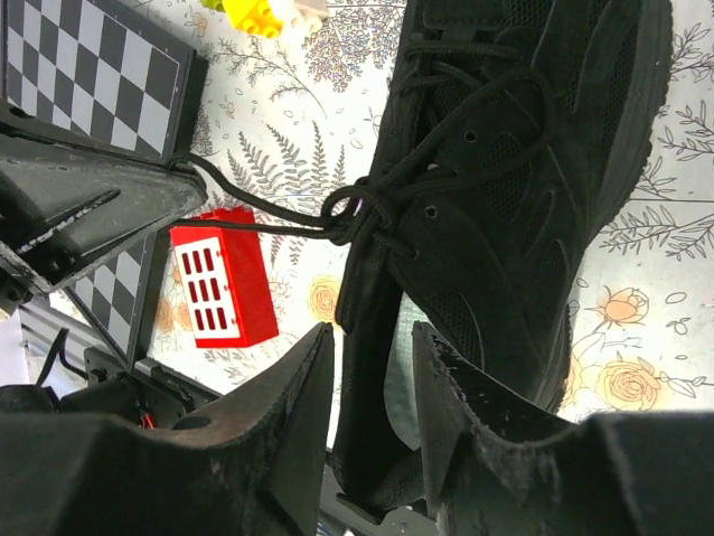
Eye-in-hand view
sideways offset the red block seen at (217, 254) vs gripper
The sideways correction needed to align the end effector with the red block seen at (217, 254) is 4.4 inches to the left.
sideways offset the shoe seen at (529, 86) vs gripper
The sideways correction needed to align the end effector with the shoe seen at (529, 86) is 2.1 inches to the right.
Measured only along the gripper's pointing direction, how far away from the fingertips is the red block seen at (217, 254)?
Looking down the gripper's axis, the fingertips are behind the red block seen at (217, 254) by 5.8 inches.
